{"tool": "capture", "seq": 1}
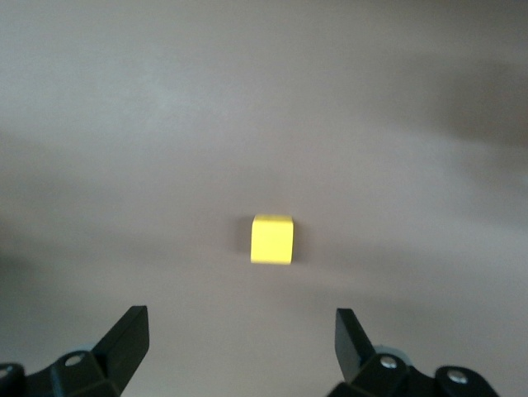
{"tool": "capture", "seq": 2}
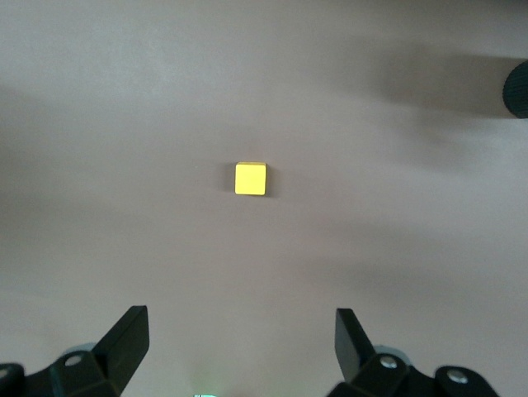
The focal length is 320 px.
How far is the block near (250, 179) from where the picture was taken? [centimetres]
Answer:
53.0 cm.
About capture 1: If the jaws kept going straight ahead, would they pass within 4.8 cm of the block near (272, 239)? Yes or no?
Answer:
Yes.
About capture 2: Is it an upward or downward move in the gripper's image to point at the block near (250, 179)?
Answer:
Up.
